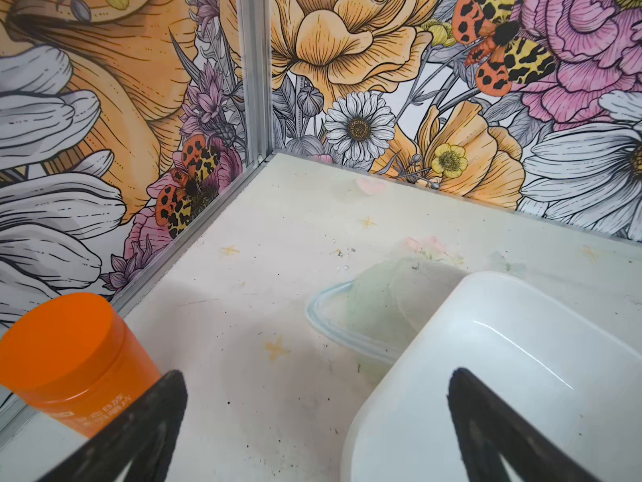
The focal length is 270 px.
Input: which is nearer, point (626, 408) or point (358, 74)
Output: From the camera's viewpoint, the closer of point (626, 408) and point (358, 74) is point (626, 408).
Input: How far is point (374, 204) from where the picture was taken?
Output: The distance from the camera to point (374, 204) is 435 millimetres.
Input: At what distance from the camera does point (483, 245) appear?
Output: From the viewpoint of this photo, point (483, 245) is 392 millimetres away.
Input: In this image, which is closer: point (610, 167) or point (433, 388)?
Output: Of point (610, 167) and point (433, 388), nearest the camera position is point (433, 388).
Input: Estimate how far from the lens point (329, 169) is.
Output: From the lens, point (329, 169) is about 496 millimetres away.
